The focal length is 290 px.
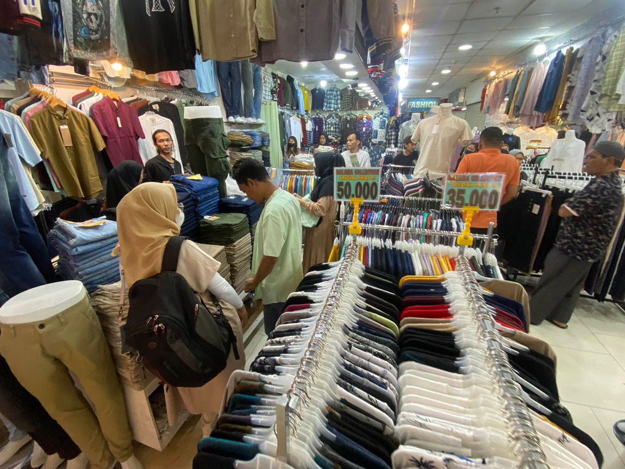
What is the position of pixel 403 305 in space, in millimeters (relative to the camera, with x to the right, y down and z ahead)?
(423, 333, 1343)

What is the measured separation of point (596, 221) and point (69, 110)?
204 inches

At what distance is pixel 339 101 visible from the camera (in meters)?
9.07

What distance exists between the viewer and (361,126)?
874 cm

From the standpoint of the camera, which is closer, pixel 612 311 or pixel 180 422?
pixel 180 422

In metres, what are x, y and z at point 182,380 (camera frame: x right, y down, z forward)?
(-0.65, 0.72, 1.41)

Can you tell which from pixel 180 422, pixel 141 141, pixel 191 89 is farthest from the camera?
pixel 191 89

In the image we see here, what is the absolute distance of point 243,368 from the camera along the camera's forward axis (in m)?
2.20

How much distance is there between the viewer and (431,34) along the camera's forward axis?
585cm

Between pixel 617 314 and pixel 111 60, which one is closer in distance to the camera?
pixel 111 60

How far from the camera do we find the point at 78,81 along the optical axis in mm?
3370

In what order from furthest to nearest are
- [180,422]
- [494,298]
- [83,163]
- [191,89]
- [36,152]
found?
[191,89]
[83,163]
[36,152]
[180,422]
[494,298]

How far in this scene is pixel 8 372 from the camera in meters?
1.47

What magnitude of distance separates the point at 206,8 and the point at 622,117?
5.82 meters

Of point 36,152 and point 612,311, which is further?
point 612,311

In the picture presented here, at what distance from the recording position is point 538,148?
5007 millimetres

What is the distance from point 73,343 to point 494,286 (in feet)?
7.02

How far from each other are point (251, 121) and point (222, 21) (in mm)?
3711

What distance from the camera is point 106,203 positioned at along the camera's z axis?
9.32 feet

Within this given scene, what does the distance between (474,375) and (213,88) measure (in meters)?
5.14

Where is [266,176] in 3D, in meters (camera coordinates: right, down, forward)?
(-0.32, -0.40, 1.97)

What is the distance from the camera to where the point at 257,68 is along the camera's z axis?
17.7 ft

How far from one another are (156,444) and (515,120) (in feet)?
29.3
